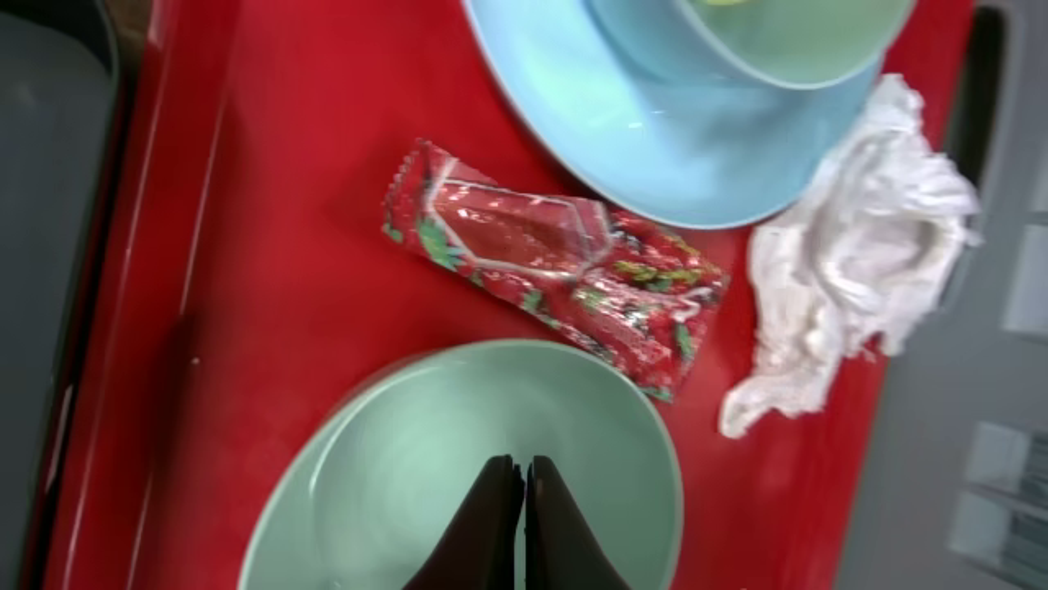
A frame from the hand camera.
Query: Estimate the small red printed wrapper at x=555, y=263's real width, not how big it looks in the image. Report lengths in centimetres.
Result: 4.2 cm.
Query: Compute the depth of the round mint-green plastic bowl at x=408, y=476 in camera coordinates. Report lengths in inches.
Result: 6.3 in.
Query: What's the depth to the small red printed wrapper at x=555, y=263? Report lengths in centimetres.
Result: 17.6 cm.
